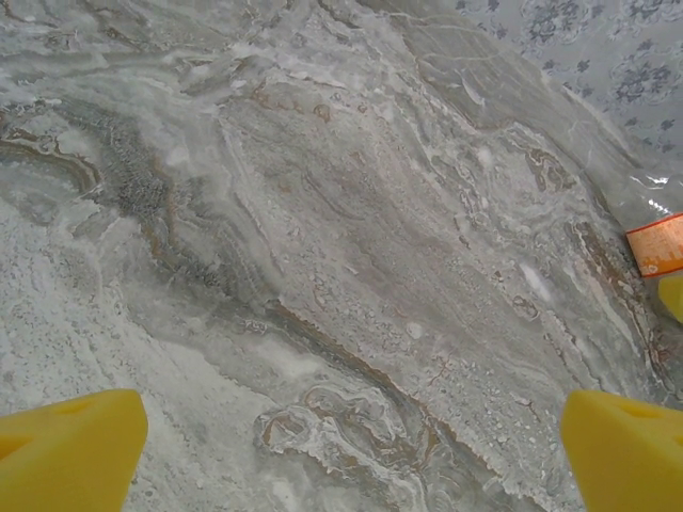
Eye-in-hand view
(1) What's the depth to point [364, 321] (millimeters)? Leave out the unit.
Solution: 249
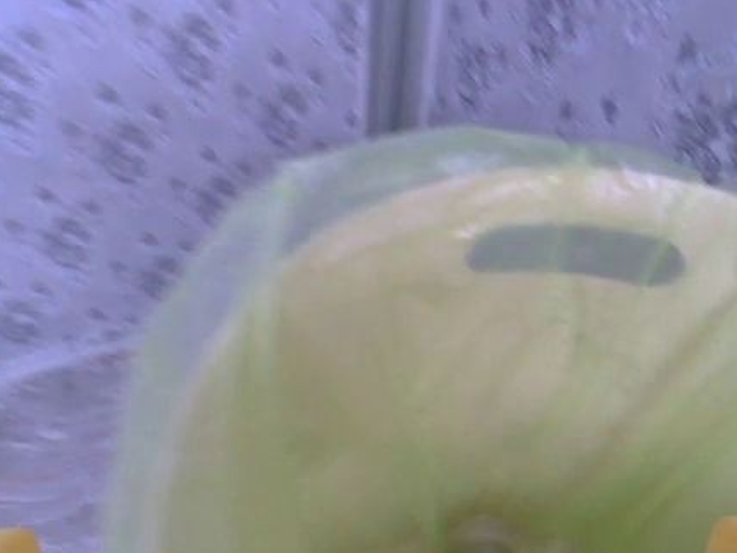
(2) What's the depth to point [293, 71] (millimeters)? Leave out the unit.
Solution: 481
